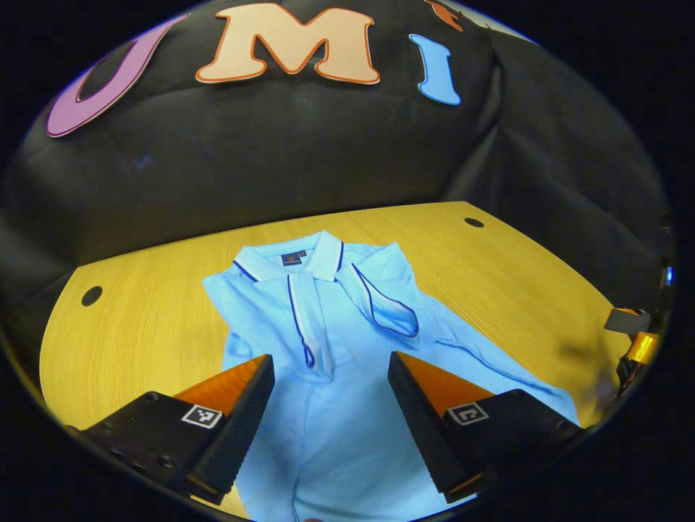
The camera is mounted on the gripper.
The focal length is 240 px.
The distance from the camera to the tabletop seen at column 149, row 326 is 189 millimetres.
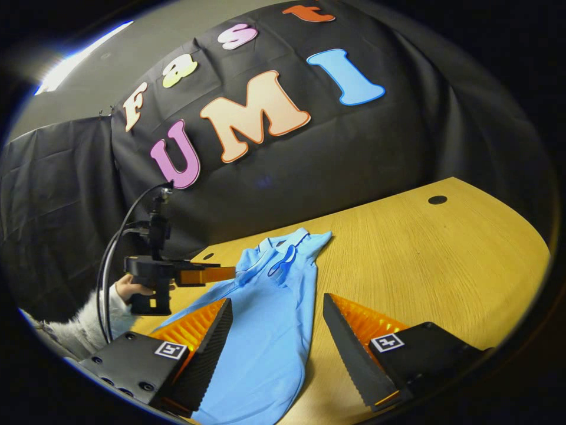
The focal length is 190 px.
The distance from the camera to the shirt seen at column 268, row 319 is 264 millimetres.
